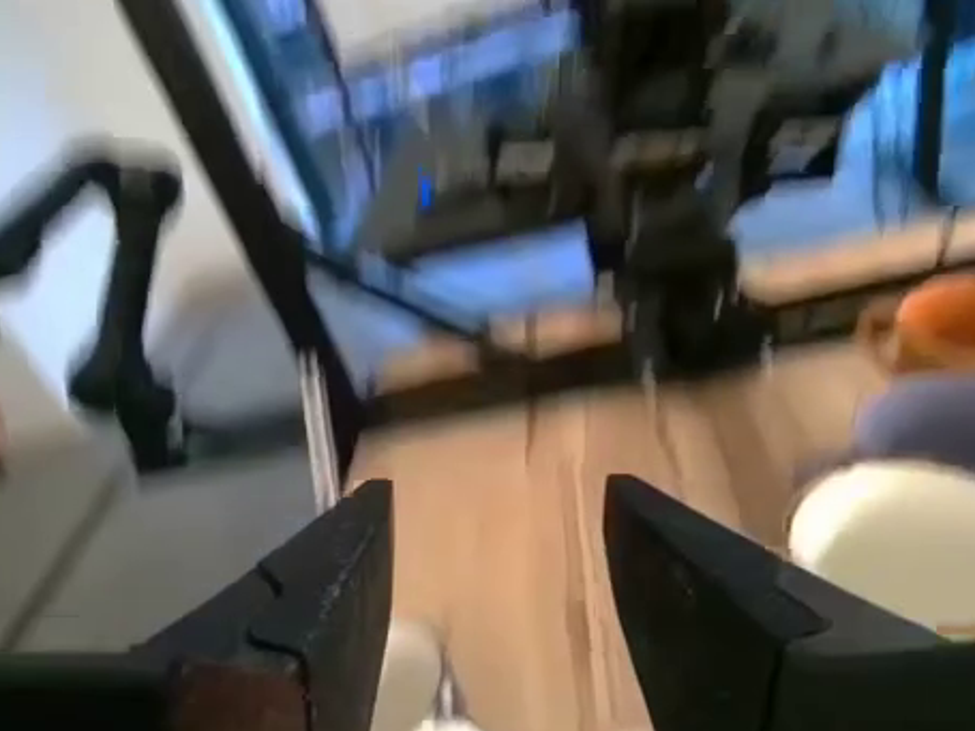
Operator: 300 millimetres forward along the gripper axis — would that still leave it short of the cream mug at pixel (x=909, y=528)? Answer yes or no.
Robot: no
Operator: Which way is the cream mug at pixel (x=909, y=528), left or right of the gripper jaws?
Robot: right
